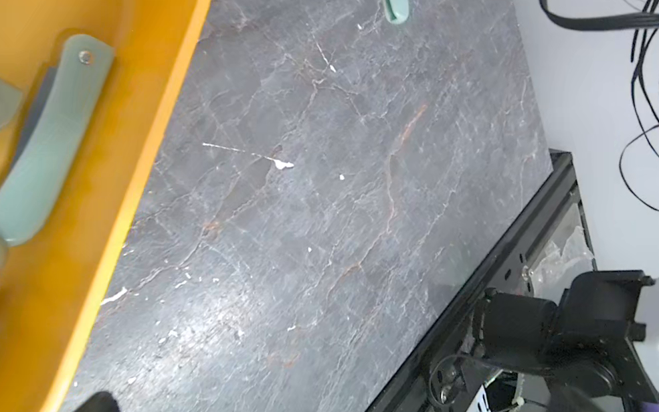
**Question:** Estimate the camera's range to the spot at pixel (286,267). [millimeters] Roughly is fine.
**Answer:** About 305 mm.

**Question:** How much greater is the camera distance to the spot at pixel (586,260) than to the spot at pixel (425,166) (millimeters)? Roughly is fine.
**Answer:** About 240 mm.

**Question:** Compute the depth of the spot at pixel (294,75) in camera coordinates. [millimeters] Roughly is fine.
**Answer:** About 308 mm.

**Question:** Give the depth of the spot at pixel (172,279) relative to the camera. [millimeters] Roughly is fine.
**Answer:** About 253 mm.

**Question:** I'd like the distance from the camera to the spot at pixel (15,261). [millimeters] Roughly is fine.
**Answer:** About 196 mm.

